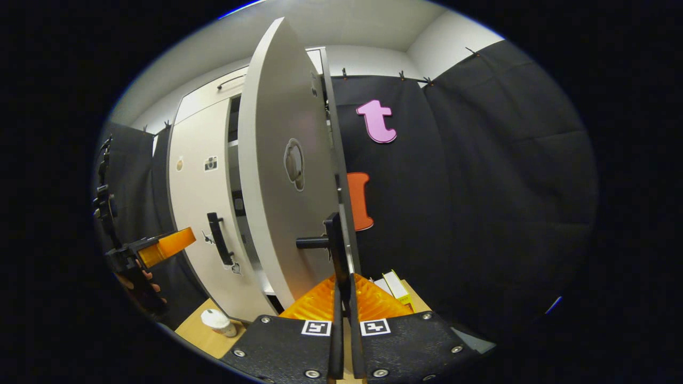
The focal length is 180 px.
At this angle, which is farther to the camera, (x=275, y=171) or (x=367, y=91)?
(x=367, y=91)

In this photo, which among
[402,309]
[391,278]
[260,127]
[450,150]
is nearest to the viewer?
[402,309]

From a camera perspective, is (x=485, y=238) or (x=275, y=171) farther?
(x=485, y=238)

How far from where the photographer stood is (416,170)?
78.4 centimetres

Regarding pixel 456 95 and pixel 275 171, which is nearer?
pixel 275 171

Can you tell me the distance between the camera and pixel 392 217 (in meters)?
0.787

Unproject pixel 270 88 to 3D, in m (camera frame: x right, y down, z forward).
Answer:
(-0.066, -0.110, 0.114)

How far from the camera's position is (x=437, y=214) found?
30.70 inches

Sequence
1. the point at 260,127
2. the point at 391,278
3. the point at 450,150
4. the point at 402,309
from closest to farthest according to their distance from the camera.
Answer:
the point at 402,309 → the point at 260,127 → the point at 391,278 → the point at 450,150

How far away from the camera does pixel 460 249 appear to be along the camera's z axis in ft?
2.309

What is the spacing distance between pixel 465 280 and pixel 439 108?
1124 millimetres

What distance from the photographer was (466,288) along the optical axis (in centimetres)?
62.0

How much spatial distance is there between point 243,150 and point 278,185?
0.042 m

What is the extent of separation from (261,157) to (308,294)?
0.115 metres

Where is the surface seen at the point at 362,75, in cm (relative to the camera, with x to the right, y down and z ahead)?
(11.8, -85.7, 80.2)

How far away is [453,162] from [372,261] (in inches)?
28.35

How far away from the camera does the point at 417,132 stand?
2.579 feet

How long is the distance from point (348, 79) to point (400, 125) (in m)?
0.470

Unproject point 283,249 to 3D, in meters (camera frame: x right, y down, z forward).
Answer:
(-0.045, 0.045, 0.117)

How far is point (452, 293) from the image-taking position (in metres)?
0.696

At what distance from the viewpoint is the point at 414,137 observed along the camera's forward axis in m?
0.786

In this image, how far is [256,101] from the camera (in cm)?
9.7

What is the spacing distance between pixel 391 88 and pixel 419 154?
19.57 inches
